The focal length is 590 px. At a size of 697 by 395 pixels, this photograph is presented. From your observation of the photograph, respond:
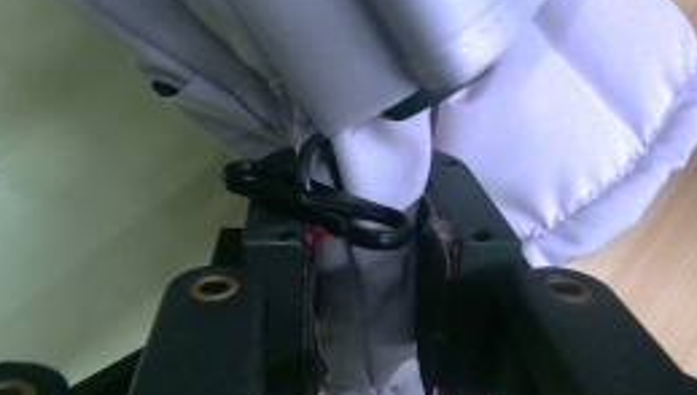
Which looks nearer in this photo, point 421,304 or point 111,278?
point 421,304

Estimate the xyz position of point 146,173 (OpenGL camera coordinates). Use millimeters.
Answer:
(-78, 9, -218)

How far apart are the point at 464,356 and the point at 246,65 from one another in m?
0.06

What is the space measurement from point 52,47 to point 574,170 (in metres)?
0.19

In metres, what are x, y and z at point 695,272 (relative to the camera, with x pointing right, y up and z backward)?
(0.170, -0.037, -0.302)

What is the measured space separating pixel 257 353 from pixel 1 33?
20.9cm

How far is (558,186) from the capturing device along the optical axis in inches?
4.79

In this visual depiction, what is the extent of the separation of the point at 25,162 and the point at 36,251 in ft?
0.11

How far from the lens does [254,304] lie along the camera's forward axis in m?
0.07

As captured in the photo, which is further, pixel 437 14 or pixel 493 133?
pixel 493 133

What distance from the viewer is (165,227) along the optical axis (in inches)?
8.51

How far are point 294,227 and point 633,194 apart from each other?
8.5 centimetres

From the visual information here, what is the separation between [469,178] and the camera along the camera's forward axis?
3.82 inches

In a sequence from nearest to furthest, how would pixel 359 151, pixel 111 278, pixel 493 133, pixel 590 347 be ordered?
pixel 590 347
pixel 359 151
pixel 493 133
pixel 111 278

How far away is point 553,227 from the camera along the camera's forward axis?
0.12m

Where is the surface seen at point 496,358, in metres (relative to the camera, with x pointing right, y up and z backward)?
(0.020, -0.022, -0.083)

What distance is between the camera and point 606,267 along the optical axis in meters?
0.28

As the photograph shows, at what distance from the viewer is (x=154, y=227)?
0.21 metres

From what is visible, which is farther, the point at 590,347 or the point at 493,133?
the point at 493,133

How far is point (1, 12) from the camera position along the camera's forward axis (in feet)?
0.70

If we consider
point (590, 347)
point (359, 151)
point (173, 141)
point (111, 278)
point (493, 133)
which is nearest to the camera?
point (590, 347)

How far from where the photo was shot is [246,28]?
8.0 centimetres

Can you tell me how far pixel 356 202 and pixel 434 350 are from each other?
2.4cm
